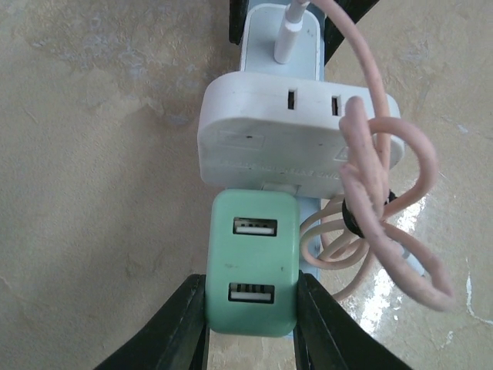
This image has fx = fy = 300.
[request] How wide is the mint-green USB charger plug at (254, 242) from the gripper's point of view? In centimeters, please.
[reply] 2.5 centimeters
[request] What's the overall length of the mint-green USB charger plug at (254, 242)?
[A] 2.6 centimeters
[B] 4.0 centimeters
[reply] B
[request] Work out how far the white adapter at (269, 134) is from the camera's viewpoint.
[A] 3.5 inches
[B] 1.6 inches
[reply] A
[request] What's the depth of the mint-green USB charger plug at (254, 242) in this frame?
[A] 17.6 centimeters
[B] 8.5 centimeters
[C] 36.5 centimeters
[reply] B
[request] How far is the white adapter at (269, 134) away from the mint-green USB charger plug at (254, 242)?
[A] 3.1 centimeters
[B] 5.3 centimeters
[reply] A
